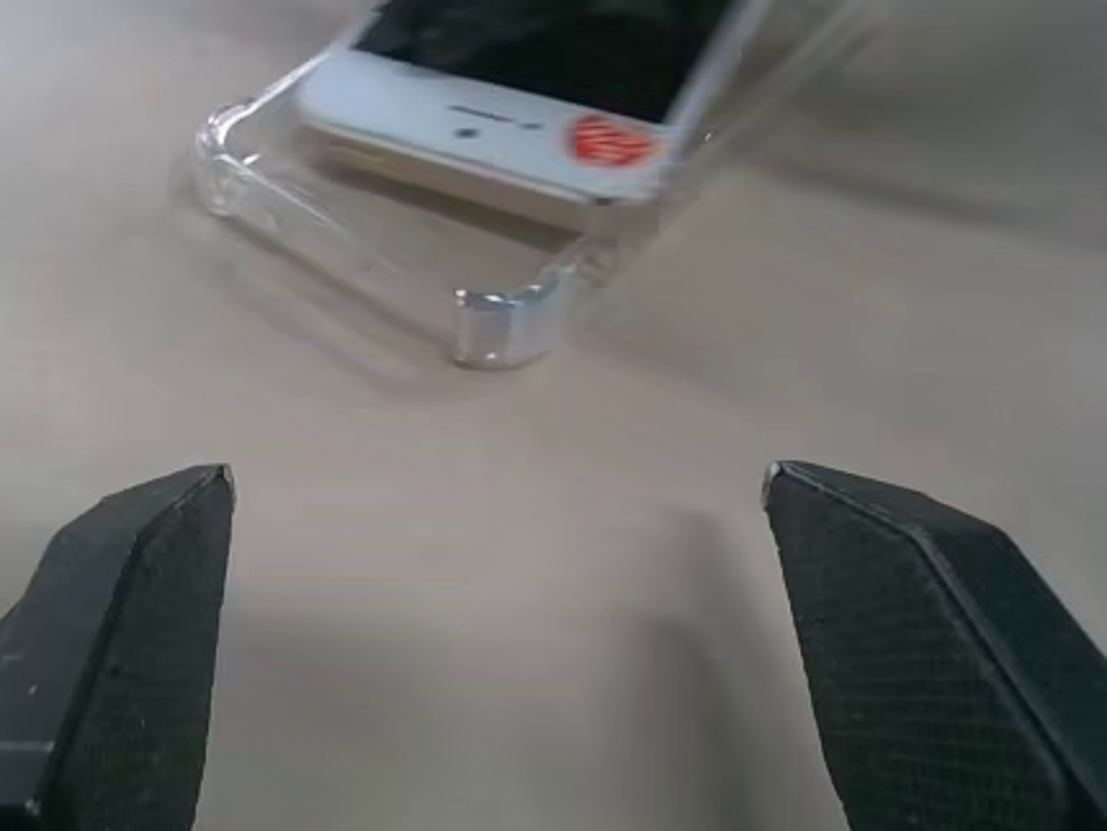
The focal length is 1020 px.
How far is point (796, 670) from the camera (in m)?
0.102
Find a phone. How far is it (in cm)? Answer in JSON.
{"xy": [603, 21], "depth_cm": 14.4}
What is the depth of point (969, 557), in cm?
7.2
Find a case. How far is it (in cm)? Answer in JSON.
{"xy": [490, 284], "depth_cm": 13.8}
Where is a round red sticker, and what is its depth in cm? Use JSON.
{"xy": [603, 142], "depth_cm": 13.3}
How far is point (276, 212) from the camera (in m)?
0.148
